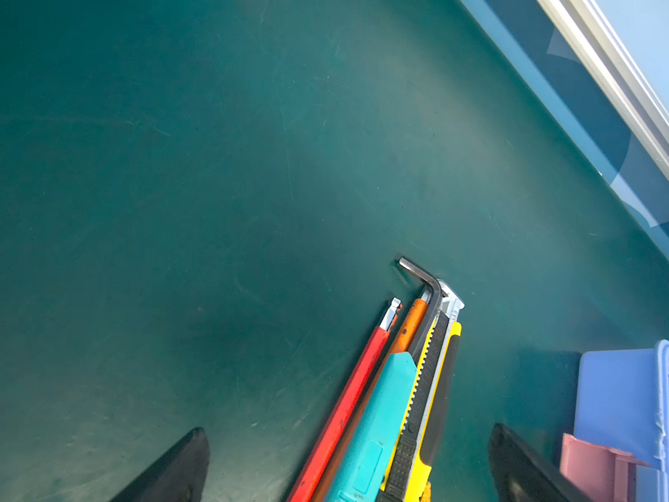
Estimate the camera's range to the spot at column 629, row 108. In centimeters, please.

34.5 cm

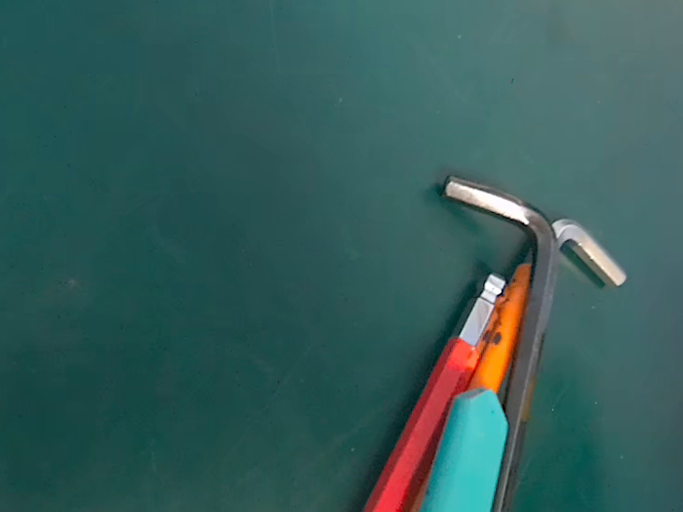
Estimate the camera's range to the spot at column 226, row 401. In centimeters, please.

17.4 cm

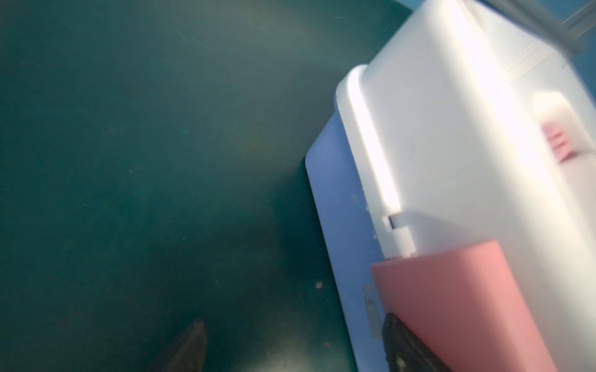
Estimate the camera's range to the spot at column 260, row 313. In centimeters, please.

13.7 cm

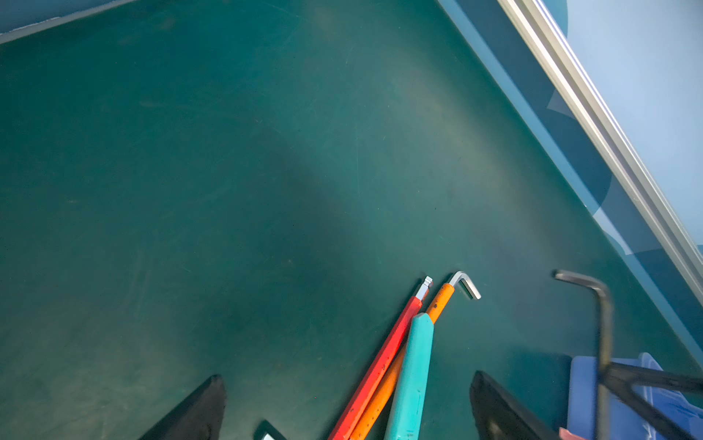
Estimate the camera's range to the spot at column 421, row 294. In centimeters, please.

22.3 cm

